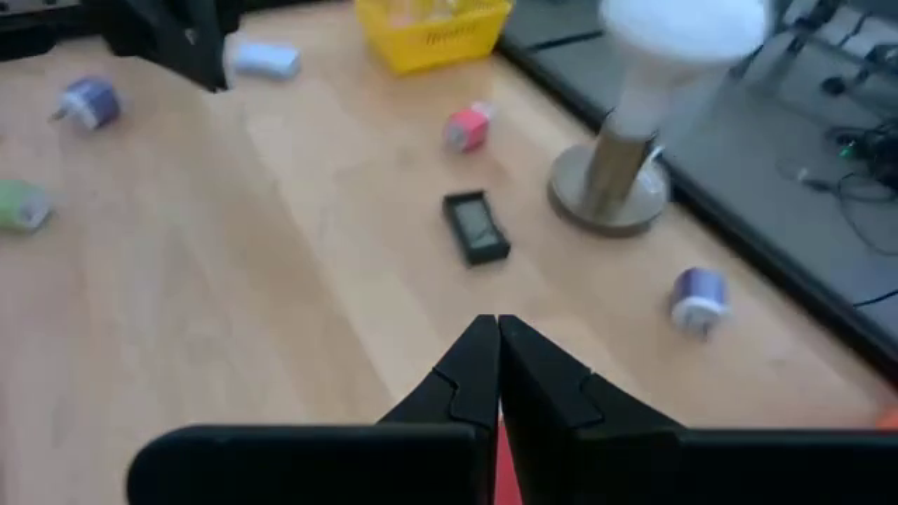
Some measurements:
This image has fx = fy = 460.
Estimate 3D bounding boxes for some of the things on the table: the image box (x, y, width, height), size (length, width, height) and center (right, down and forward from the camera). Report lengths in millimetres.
black rectangular device: [443, 191, 68, 74], [62, 35, 16], [19, -18, 355] mm

